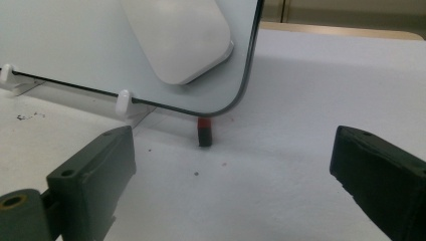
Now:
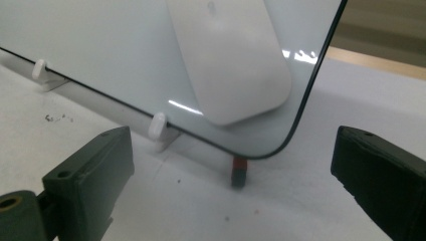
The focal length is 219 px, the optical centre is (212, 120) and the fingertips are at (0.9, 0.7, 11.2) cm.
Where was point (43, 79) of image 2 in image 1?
[12, 84]
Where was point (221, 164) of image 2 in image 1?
[189, 130]
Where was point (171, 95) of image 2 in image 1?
[131, 73]
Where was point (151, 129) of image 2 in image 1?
[117, 107]
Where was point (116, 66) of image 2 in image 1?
[78, 56]
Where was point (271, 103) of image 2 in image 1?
[216, 53]
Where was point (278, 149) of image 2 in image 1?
[235, 100]
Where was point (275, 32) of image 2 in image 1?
out of view
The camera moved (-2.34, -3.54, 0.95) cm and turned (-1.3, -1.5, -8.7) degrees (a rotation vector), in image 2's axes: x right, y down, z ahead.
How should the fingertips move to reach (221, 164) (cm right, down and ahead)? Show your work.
Same point in image 1: (189, 130)
Lens distortion: small
Corrected for the turn = (189, 130) rotated by (1.3, 1.5, 8.7) degrees = (194, 122)
Shift in y = 122 - 164 = -42 px
Pixels from centre = 122 - 120 = 2 px
Depth = (focal length * move down - pixels from centre * move ahead) / shift = (219 * (-3.54) - 2 * 0.95) / (-42) = (-775.26 - 1.9) / (-42) = -777.16 / (-42) = 18.5 cm
Right of the camera = (x - centre x) * depth / focal length = (221 - 212) * 18.5 / 219 = 0.8 cm
Down from the camera = (y - centre y) * depth / focal length = (164 - 120) * 18.5 / 219 = 3.7 cm
Offset = (right, down, depth) - fingertips = (0.8, 3.7, 18.5) - (0.9, 0.7, 11.2) = (-0.1, 3.0, 7.3) cm
Between the fingers? no
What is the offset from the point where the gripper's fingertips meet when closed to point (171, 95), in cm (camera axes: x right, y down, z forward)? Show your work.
Same point in image 1: (131, 73)
Lens distortion: small
Corrected for the turn = (131, 73) rotated by (1.3, 1.5, 8.7) degrees = (145, 57)
Shift in y = 57 - 95 = -38 px
Pixels from centre = 57 - 120 = -63 px
Depth = (focal length * move down - pixels from centre * move ahead) / shift = (219 * (-3.54) - (-63) * 0.95) / (-38) = (-775.26 - (-59.85)) / (-38) = -715.41 / (-38) = 18.8 cm
Right of the camera = (x - centre x) * depth / focal length = (171 - 212) * 18.8 / 219 = -3.5 cm
Down from the camera = (y - centre y) * depth / focal length = (95 - 120) * 18.8 / 219 = -2.1 cm
Offset = (right, down, depth) - fingertips = (-3.5, -2.1, 18.8) - (0.9, 0.7, 11.2) = (-4.4, -2.8, 7.6) cm
Between the fingers? no
